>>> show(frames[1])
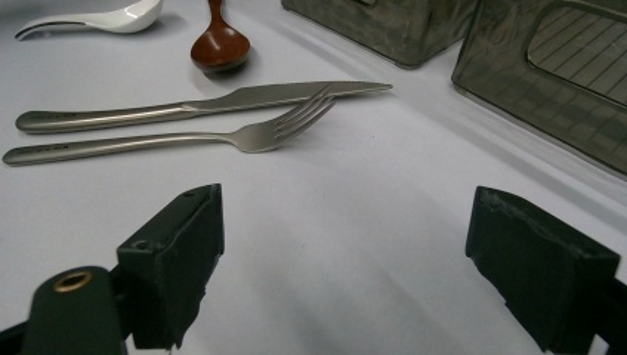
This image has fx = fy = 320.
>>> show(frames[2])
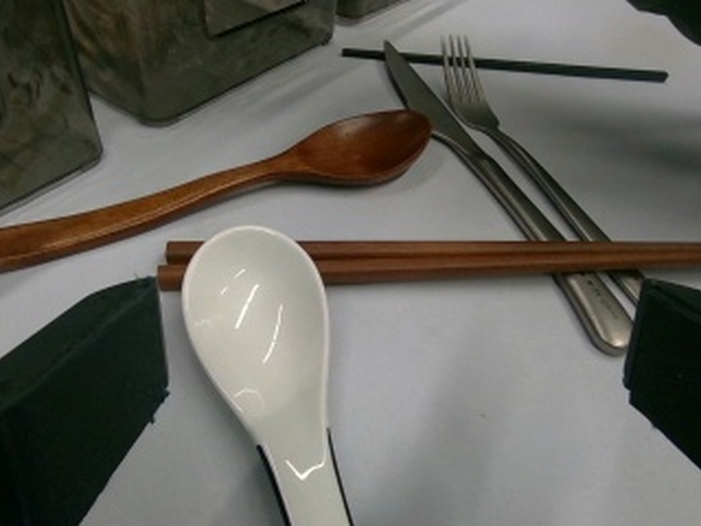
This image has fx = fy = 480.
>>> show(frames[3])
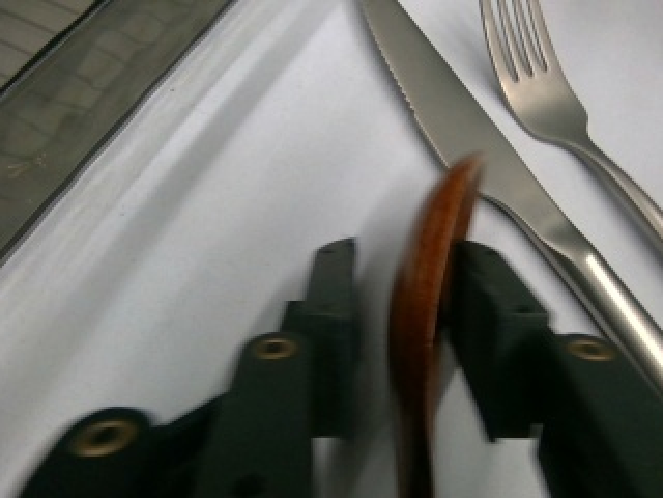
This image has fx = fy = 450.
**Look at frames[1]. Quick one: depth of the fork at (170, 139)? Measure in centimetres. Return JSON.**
{"value_cm": 18.0}

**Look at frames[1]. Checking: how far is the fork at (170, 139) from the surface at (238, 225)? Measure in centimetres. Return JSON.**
{"value_cm": 7.0}

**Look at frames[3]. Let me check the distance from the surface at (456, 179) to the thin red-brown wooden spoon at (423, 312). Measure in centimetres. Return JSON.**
{"value_cm": 3.2}

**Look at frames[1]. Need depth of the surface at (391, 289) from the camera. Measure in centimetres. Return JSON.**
{"value_cm": 12.6}

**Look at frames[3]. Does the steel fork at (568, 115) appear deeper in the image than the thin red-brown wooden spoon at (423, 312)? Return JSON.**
{"value": true}

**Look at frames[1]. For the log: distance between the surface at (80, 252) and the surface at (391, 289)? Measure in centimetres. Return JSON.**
{"value_cm": 13.7}

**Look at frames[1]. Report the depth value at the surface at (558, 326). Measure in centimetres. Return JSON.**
{"value_cm": 6.4}

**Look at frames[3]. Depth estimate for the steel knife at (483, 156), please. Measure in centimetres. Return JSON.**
{"value_cm": 12.5}

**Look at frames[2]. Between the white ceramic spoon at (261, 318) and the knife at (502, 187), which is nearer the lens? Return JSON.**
{"value": "white ceramic spoon"}

